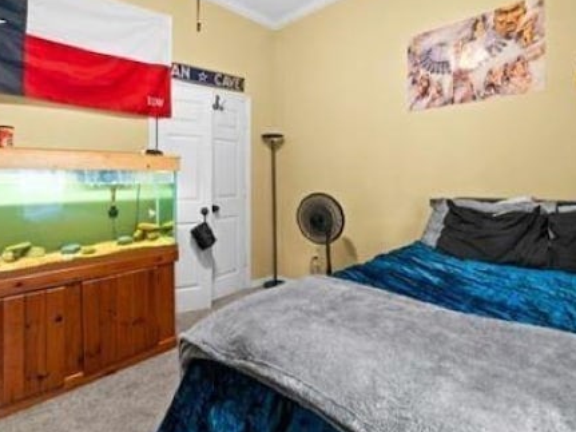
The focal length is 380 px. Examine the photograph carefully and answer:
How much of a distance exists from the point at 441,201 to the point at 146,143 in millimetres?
2366

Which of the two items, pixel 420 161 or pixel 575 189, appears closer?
pixel 575 189

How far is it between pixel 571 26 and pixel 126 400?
337 cm

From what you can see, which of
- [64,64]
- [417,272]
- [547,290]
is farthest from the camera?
[64,64]

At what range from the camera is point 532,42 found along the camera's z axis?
7.96 feet

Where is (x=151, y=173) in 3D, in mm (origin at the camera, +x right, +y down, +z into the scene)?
(-902, -285, 2600)

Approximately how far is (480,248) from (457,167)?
0.86 m

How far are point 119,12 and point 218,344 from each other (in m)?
2.88

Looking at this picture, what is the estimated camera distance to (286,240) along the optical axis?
4.25 m

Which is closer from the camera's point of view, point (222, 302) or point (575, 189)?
point (575, 189)

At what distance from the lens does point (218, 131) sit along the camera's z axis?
12.3 feet

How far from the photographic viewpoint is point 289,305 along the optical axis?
47.2 inches

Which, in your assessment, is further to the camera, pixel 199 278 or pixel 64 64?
pixel 199 278

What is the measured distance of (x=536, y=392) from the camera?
696 mm

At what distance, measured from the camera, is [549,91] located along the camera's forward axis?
237 cm

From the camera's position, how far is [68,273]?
2149 millimetres

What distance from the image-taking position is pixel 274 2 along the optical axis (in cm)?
378

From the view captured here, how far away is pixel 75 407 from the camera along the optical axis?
2.03 metres

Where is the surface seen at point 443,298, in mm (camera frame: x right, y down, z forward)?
(603, 321, 1457)

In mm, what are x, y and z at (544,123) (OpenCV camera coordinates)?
(1657, -593, 2403)

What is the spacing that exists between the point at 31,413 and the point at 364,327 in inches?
74.3

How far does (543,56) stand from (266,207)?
2.80m

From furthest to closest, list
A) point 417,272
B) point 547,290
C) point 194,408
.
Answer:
point 417,272 → point 547,290 → point 194,408
